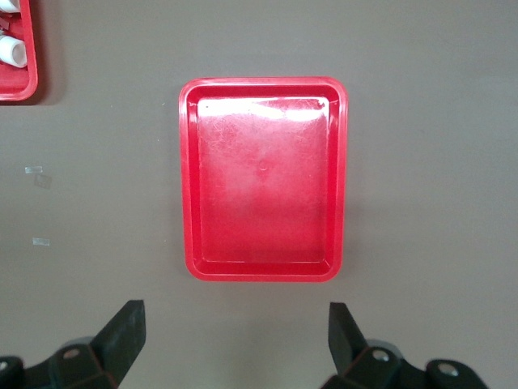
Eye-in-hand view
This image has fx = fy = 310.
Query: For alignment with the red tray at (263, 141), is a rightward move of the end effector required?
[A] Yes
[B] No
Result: A
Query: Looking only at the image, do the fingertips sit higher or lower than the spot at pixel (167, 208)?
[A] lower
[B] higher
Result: A
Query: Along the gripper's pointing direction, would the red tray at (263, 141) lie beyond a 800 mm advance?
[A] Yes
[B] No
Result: B
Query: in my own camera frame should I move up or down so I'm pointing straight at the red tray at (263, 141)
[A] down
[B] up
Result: B
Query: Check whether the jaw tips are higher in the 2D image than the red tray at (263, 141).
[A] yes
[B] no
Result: B
